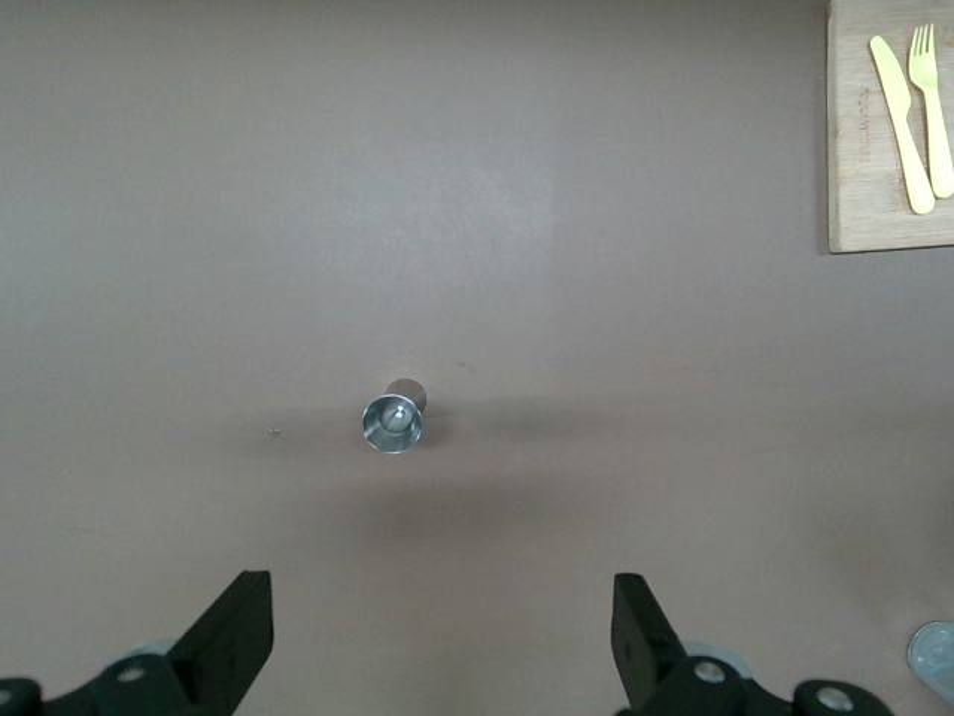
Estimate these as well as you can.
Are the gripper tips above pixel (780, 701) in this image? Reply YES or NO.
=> YES.
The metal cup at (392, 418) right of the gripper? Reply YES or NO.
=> NO.
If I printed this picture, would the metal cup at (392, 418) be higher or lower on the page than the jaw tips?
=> Higher.
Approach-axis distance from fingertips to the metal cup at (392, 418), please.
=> 30.3 centimetres.
